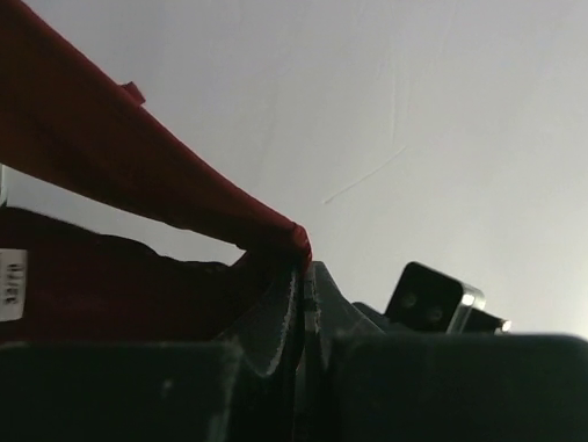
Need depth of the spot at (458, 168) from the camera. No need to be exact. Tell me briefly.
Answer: About 535 millimeters.
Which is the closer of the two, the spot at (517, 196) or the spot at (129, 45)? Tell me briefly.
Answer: Looks like the spot at (129, 45).
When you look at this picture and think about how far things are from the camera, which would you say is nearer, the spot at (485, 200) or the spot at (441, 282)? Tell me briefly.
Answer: Should be the spot at (441, 282).
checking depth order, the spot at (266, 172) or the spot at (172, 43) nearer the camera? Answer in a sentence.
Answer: The spot at (172, 43) sits closer.
